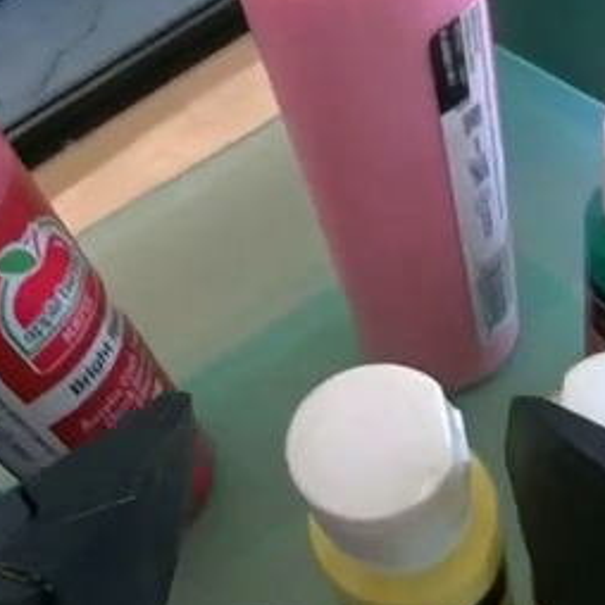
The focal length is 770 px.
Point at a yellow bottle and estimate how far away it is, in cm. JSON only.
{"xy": [389, 475], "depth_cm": 11.1}
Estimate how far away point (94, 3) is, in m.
2.572
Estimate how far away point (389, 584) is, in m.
0.121
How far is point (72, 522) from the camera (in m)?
0.068
